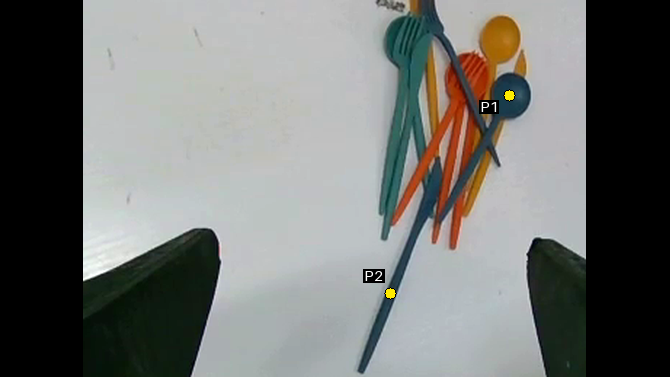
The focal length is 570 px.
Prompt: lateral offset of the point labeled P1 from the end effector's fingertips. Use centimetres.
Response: Just about 11.1 centimetres right.

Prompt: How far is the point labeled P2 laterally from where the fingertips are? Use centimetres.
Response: About 0.3 centimetres right, I think.

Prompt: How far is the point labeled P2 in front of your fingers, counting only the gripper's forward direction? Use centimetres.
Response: Approximately 13.7 centimetres.

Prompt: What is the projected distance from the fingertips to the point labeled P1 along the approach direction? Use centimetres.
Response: Still 31.3 centimetres.

